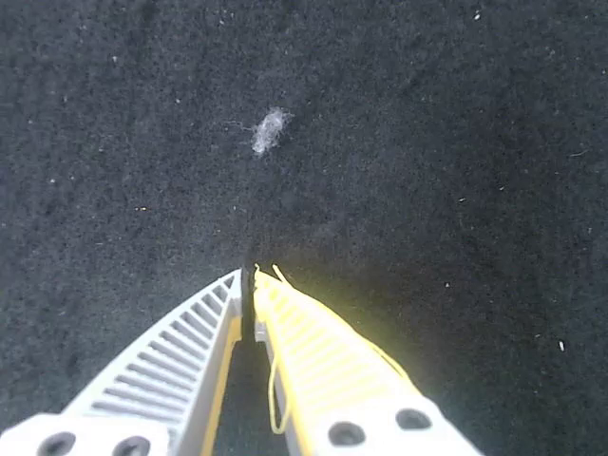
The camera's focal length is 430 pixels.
sensor-to-spot at pixel column 235, row 21 distance (metres) = 0.151
the spot at pixel column 42, row 231 camera range (metres) = 0.142
line length the spot at pixel column 452, row 256 to the spot at pixel column 72, row 256 (metres) = 0.126
